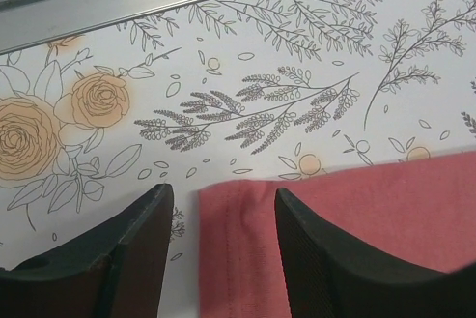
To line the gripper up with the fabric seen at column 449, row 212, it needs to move 0.11 m to the right.
